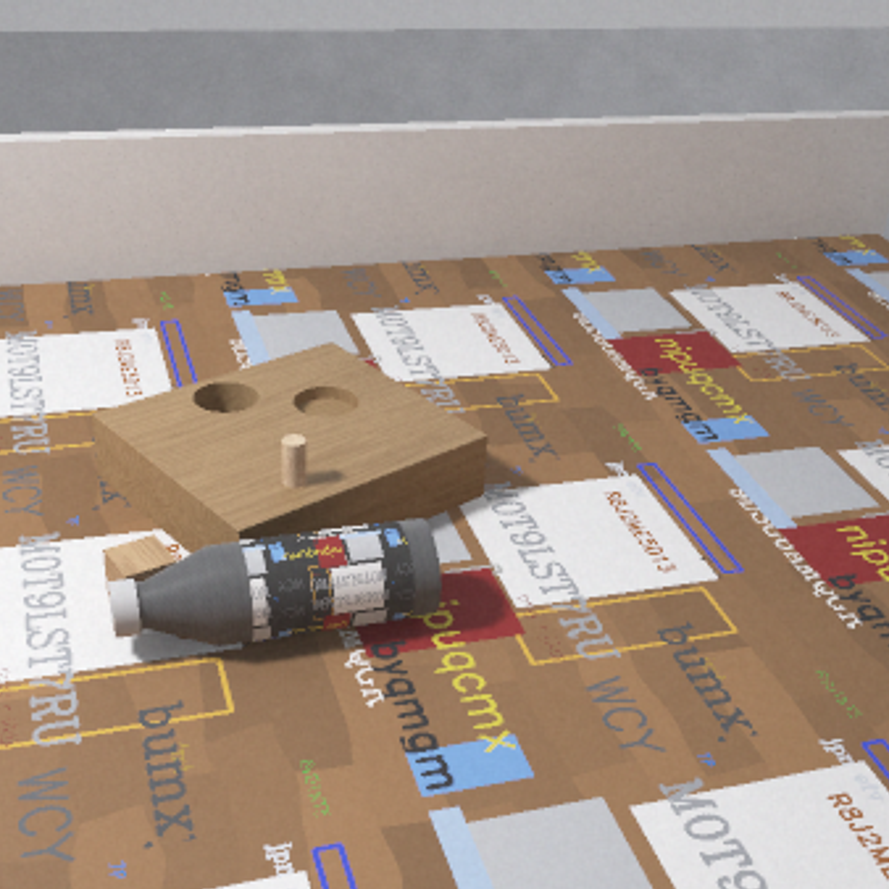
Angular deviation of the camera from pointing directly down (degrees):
60°
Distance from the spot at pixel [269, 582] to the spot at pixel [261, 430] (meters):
0.164m
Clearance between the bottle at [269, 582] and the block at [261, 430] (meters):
0.005m
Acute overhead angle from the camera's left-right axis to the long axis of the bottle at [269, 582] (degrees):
18°
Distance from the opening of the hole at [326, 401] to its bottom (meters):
0.009m
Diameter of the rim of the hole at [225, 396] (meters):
0.042m
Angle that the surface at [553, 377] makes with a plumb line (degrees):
90°
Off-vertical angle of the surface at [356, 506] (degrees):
0°
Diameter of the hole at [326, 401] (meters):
0.043m
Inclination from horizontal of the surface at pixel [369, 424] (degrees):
1°
